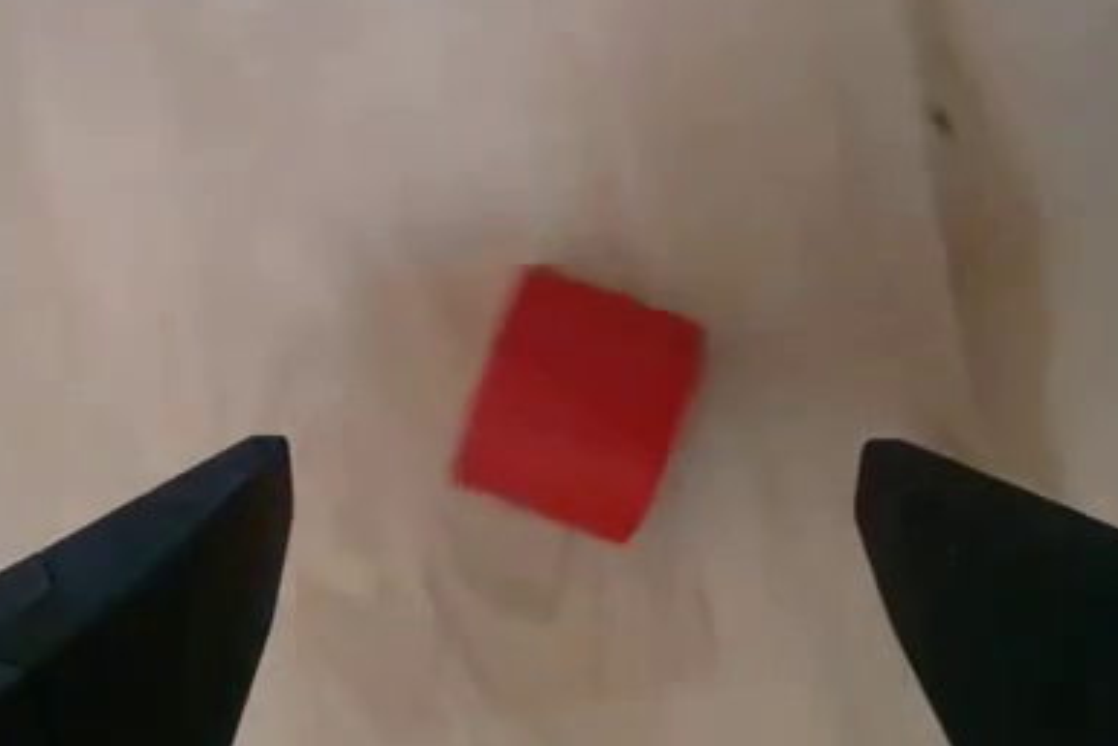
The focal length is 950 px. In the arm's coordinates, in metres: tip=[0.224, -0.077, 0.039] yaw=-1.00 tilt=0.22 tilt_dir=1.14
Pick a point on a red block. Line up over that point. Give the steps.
Red block: pixel (593, 361)
Where the gripper would land: (584, 428)
Offset right in the image ≈ 0.001 m
Offset up in the image ≈ 0.010 m
Image right, in the arm's axes = (cos(yaw), sin(yaw)) = (cos(-1.00), sin(-1.00)) = (0.540, -0.841)
Image up, in the arm's axes = (-sin(yaw), cos(yaw)) = (0.841, 0.540)
Move = offset right * image right + offset up * image up = 0.001 * (0.540, -0.841) + 0.010 * (0.841, 0.540) = (0.009, 0.005) m
Goal = tip + move = (0.224, -0.077) + (0.009, 0.005) = (0.233, -0.072) m
Length of the move = sqrt(0.009^2 + 0.005^2) = 0.010 m
Lined up before the move (within 0.02 m)? 0.010 < 0.02, so yes
